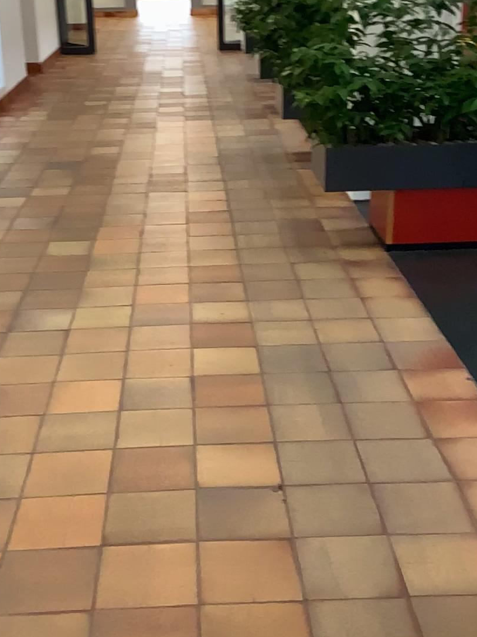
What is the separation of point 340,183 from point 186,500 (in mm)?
2330

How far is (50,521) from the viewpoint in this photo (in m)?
2.58

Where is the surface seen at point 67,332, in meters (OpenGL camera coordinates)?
(-0.69, -0.06, -3.79)

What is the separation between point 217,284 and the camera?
4234 millimetres

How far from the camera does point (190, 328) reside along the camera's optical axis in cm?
379

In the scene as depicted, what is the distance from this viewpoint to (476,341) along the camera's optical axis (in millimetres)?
3676

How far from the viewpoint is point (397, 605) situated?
2.25 m

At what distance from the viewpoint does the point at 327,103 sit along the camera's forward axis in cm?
460

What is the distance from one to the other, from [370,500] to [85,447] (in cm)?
90

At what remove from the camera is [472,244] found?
4.72 m

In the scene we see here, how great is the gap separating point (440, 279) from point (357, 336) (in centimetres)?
81

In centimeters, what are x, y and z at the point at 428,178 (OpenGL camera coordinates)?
(93, 69, -458)

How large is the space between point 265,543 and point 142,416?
2.62ft

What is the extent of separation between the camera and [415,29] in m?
4.54

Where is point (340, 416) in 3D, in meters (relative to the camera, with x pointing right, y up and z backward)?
(0.33, -0.32, -3.11)

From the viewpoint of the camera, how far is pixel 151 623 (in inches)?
86.8
